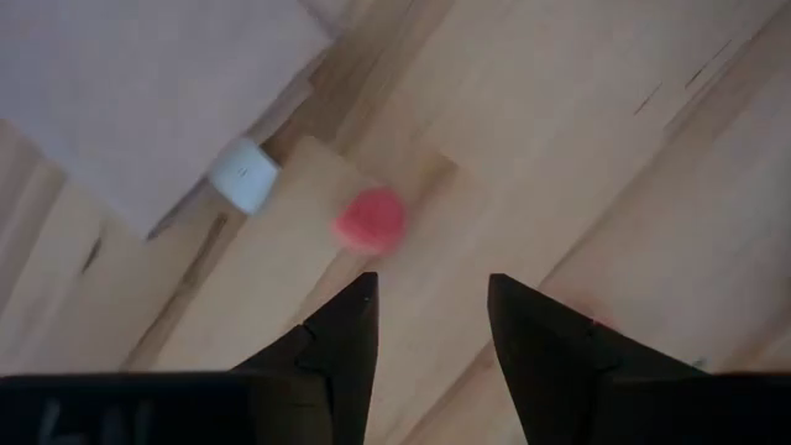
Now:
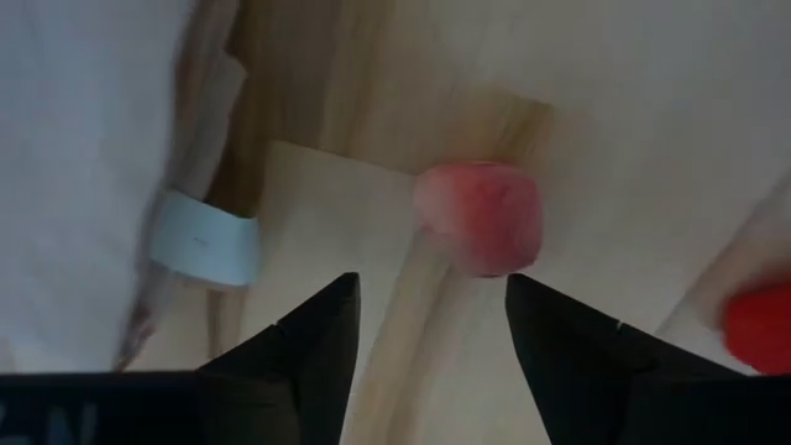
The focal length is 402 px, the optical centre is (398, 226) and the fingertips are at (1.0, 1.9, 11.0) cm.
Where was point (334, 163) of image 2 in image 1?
[333, 157]
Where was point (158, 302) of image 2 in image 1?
[185, 208]
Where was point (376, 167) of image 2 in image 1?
[353, 168]
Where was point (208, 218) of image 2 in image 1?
[255, 159]
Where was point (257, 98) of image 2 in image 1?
[308, 108]
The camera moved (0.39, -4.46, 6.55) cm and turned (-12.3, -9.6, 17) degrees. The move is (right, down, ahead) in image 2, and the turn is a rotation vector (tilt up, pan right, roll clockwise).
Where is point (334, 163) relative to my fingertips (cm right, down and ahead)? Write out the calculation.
Match in image 1: (333, 157)
Lens distortion: small
Corrected for the turn = (333, 157) rotated by (12.3, 9.6, -17) degrees = (367, 80)
Parallax in y = 80 - 163 = -83 px
Pixels from centre = 80 - 226 = -146 px
Depth = (focal length * move down - pixels from centre * move ahead) / parallax = (402 * (-4.46) - (-146) * 6.55) / (-83) = (-1792.92 - (-956.3)) / (-83) = -836.62 / (-83) = 10.1 cm
Right of the camera = (x - centre x) * depth / focal length = (334 - 398) * 10.1 / 402 = -1.6 cm
Down from the camera = (y - centre y) * depth / focal length = (163 - 226) * 10.1 / 402 = -1.6 cm
Offset = (right, down, depth) - fingertips = (-1.6, -1.6, 10.1) - (1.0, 1.9, 11.0) = (-2.6, -3.5, -0.9) cm
Would closing now pinch that exact spot? no
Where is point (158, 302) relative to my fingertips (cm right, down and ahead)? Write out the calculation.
Match in image 1: (185, 208)
Lens distortion: small
Corrected for the turn = (185, 208) rotated by (12.3, 9.6, -17) degrees = (253, 176)
Parallax in y = 176 - 302 = -126 px
Pixels from centre = 176 - 226 = -50 px
Depth = (focal length * move down - pixels from centre * move ahead) / parallax = (402 * (-4.46) - (-50) * 6.55) / (-126) = (-1792.92 - (-327.5)) / (-126) = -1465.42 / (-126) = 11.6 cm
Right of the camera = (x - centre x) * depth / focal length = (158 - 398) * 11.6 / 402 = -6.9 cm
Down from the camera = (y - centre y) * depth / focal length = (302 - 226) * 11.6 / 402 = 2.2 cm
Offset = (right, down, depth) - fingertips = (-6.9, 2.2, 11.6) - (1.0, 1.9, 11.0) = (-7.9, 0.3, 0.6) cm
Would closing now pinch that exact spot? no
